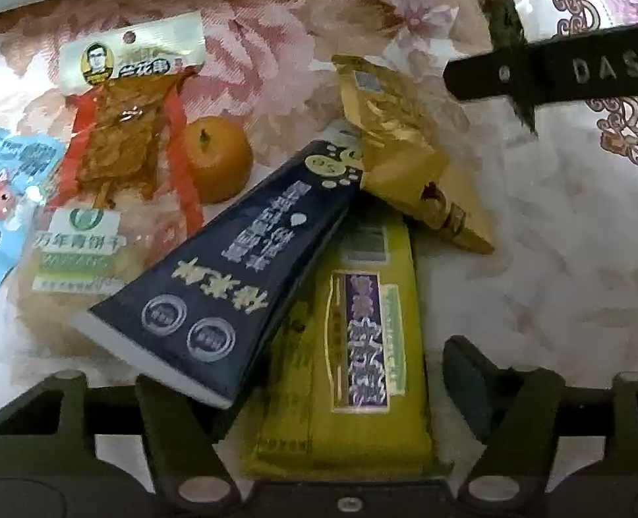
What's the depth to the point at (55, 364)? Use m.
0.148
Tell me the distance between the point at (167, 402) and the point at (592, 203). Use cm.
21.8
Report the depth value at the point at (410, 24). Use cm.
25.8
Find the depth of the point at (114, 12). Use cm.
22.1
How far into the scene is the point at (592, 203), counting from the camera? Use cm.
21.9
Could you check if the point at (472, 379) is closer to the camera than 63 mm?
no
